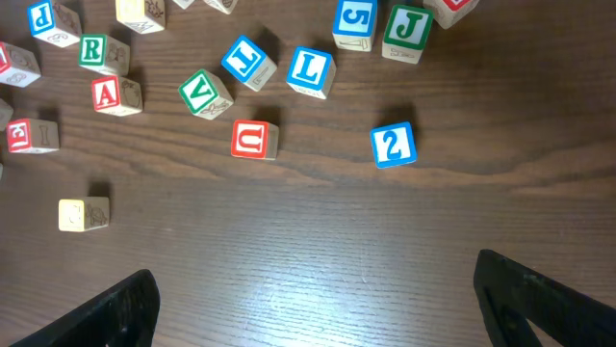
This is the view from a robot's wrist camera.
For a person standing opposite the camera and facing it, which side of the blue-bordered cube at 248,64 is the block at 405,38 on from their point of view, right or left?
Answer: left
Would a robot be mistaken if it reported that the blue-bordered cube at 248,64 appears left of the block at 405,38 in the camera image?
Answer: no
